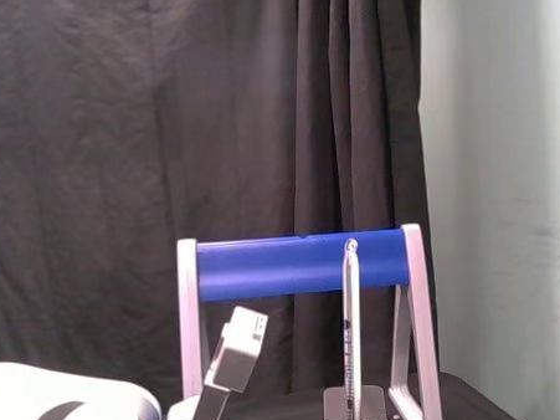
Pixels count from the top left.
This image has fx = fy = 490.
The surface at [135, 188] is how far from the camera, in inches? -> approximately 51.0 in
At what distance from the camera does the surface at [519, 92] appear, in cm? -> approximately 98.1 cm
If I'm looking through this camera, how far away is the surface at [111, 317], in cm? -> approximately 132.4 cm
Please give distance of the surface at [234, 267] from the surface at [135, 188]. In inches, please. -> approximately 30.9 in
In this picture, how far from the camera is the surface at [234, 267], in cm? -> approximately 58.5 cm
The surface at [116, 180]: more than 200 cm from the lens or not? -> no
